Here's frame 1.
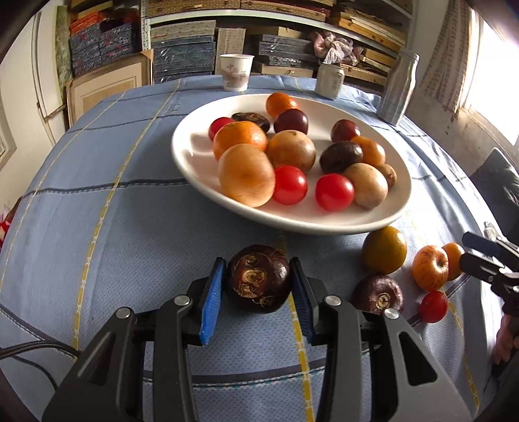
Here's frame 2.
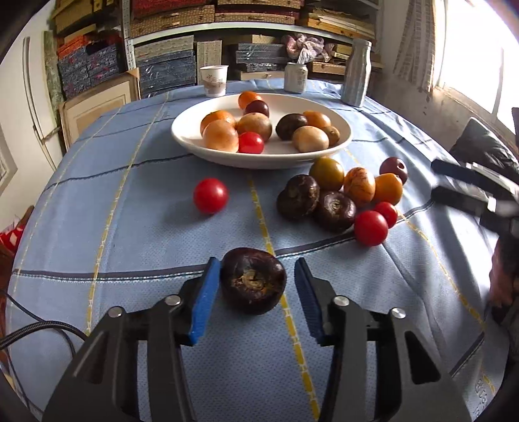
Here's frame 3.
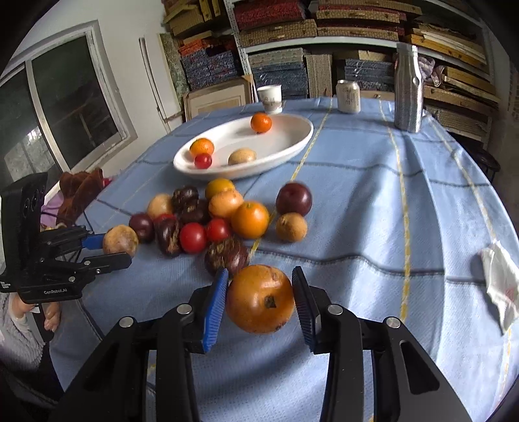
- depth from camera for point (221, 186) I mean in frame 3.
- 233 mm.
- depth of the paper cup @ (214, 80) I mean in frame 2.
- 412 mm.
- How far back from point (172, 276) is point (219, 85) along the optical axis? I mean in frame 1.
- 271 mm.
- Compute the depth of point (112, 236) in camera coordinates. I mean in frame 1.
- 134 mm.
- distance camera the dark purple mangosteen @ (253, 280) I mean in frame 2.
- 112 mm.
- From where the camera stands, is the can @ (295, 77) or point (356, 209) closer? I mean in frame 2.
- Point (356, 209).
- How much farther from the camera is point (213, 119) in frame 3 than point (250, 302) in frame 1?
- 539 mm.
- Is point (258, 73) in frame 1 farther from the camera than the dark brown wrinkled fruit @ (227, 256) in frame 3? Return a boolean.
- True
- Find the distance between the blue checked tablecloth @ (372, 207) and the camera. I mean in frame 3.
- 187 mm.
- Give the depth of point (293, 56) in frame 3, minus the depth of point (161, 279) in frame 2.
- 872 mm.
